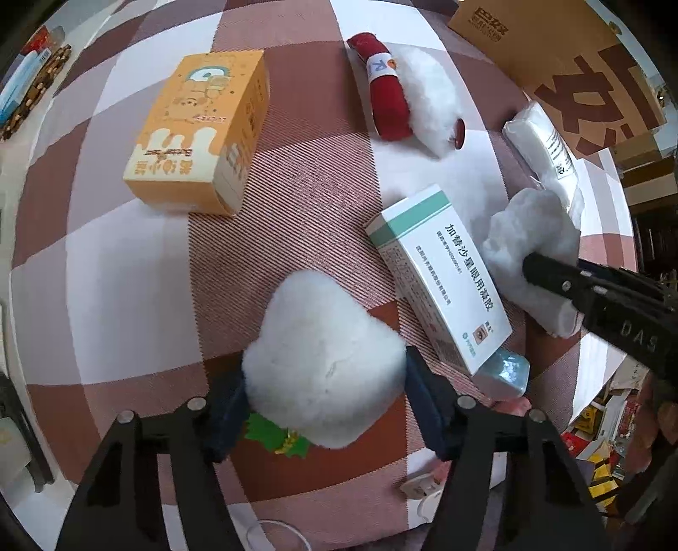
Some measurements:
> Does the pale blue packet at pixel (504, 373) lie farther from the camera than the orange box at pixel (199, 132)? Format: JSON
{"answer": true}
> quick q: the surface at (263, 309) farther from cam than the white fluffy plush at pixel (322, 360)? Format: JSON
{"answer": true}
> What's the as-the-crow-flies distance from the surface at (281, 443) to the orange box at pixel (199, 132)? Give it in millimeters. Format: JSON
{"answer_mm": 141}
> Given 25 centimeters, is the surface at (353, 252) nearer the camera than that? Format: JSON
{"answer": true}
